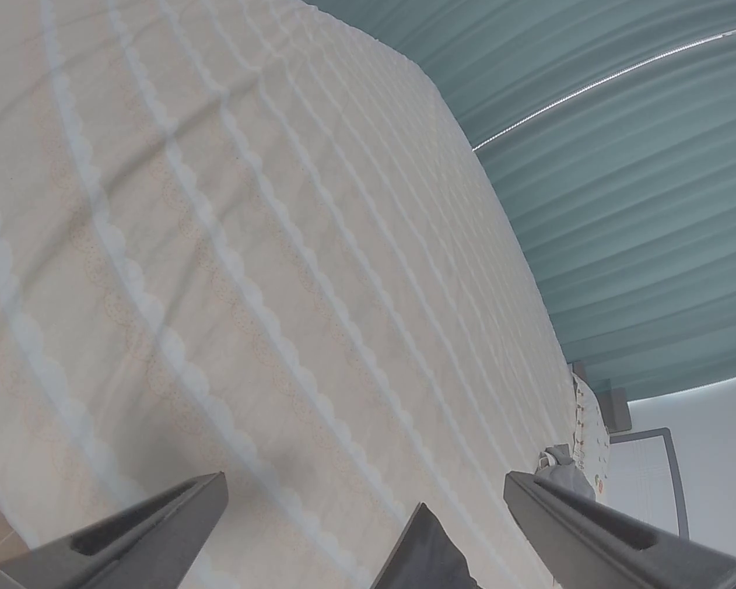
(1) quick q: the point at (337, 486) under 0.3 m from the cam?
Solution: Yes.
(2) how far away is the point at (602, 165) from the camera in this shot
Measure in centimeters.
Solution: 118.6
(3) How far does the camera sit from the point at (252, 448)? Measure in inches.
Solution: 7.4
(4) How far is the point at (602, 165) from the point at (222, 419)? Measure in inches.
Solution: 68.0
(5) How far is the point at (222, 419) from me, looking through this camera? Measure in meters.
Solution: 0.183
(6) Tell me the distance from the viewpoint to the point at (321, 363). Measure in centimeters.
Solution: 26.2
